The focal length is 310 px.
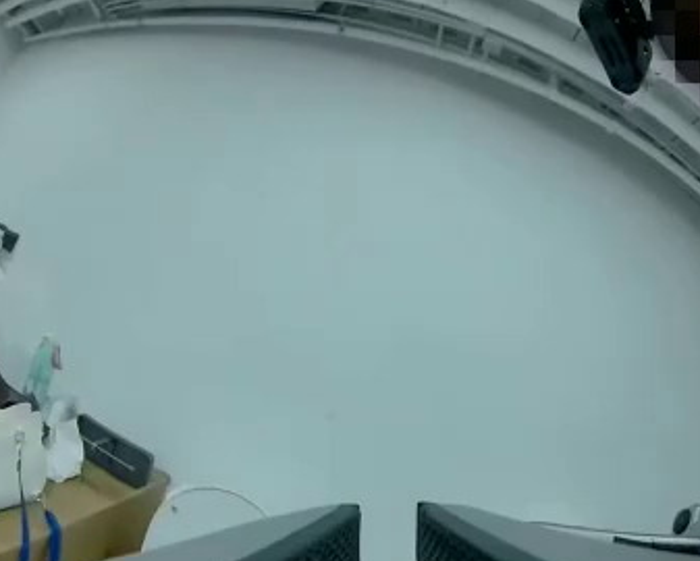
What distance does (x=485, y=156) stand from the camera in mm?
1211

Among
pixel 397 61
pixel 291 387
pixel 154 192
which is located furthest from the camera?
pixel 397 61

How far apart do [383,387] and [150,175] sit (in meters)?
1.287

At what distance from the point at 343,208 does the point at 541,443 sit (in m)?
1.044

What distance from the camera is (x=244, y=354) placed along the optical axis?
0.964 m

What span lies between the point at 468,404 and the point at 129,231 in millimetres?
1409

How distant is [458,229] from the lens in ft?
3.572

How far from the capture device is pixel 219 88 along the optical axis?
56.91 inches

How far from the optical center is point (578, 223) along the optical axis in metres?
1.091

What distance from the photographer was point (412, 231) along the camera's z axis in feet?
3.579

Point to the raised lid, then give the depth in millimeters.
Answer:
(206, 510), 598 millimeters

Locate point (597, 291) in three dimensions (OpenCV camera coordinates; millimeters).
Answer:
(919, 3, 982)

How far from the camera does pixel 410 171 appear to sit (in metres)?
1.189

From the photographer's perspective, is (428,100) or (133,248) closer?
(133,248)

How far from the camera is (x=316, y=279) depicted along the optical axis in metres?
1.041

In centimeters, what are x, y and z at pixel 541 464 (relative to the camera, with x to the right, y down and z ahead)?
(60.9, 56.8, 77.4)

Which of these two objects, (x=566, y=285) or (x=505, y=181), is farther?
(x=505, y=181)

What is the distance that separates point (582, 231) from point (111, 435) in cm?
180.2
